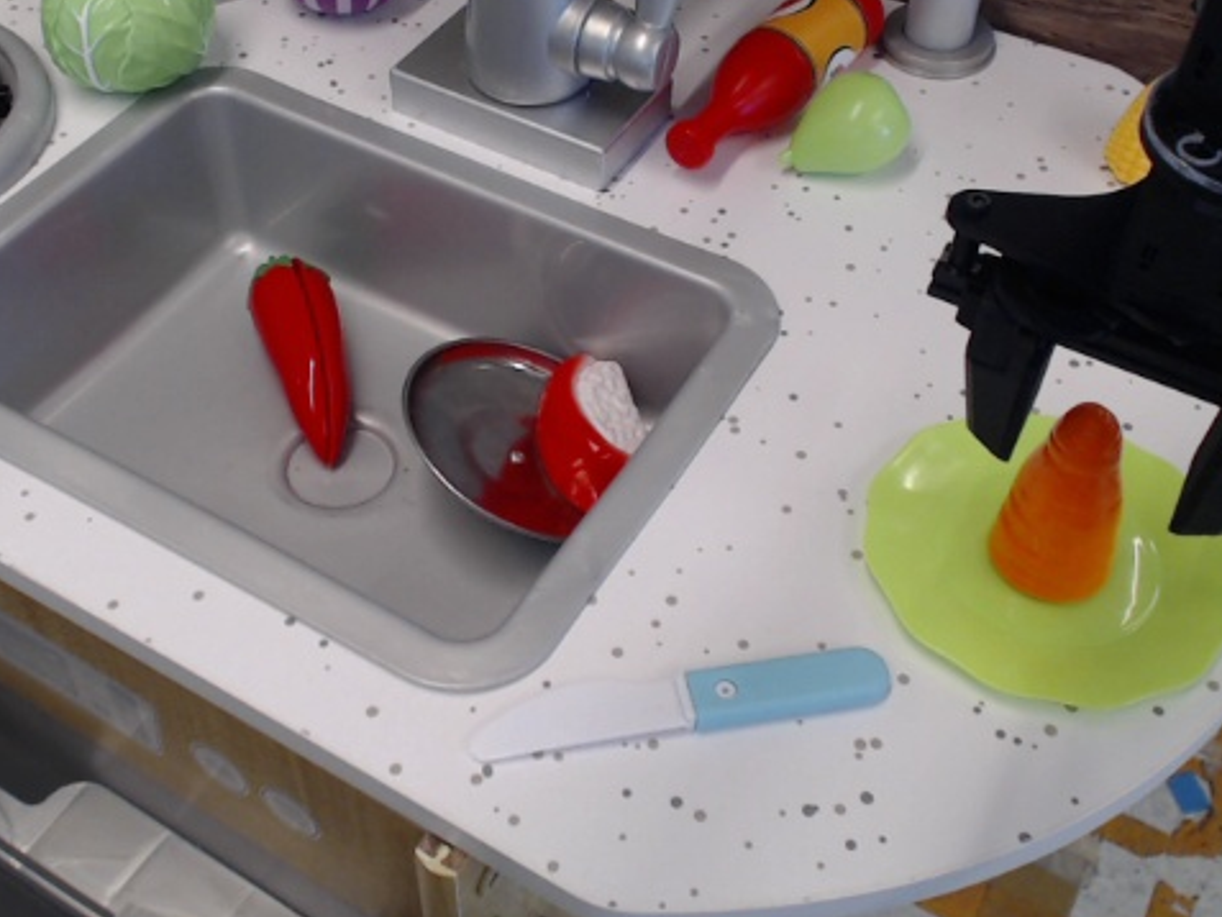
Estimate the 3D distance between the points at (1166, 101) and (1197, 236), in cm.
2.8
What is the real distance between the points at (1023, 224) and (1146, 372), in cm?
4.5
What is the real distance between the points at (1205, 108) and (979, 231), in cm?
6.1
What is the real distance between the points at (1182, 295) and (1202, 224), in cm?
2.0
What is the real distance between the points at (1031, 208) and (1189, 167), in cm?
5.7
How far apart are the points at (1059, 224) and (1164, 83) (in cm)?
4.6
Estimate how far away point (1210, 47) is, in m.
0.29
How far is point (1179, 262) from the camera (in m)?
0.32
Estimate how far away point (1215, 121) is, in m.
0.29
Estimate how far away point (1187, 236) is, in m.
0.31
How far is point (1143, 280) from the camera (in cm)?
32.5
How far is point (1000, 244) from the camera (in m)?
0.34
